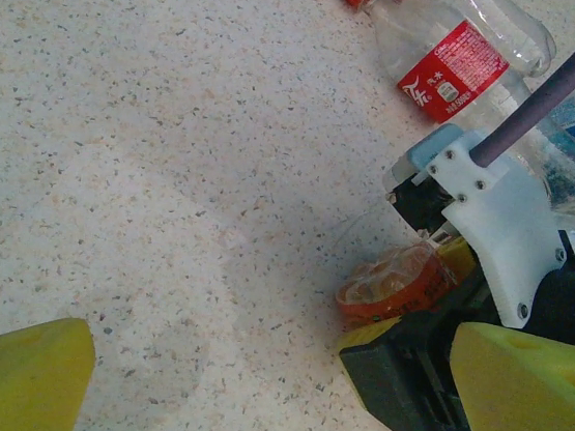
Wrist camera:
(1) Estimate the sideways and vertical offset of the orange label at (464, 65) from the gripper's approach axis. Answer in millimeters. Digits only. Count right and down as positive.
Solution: [+132, -27]
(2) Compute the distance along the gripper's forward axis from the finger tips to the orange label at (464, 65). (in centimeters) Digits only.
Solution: 22.0
